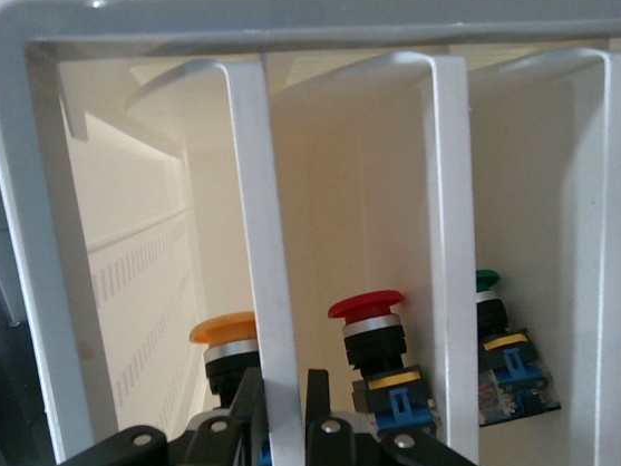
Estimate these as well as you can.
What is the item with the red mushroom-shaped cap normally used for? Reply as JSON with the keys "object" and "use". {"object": "red mushroom push button", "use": "stopping a machine, often in an emergency"}
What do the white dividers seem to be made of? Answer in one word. Plastic
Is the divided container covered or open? The container is open.
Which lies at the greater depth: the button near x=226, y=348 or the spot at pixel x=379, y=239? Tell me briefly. The spot at pixel x=379, y=239 is further away.
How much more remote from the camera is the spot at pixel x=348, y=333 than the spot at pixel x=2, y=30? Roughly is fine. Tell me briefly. Depth difference is 92 mm.
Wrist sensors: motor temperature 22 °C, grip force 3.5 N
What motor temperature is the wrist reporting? 22 °C
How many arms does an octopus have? Eight arms
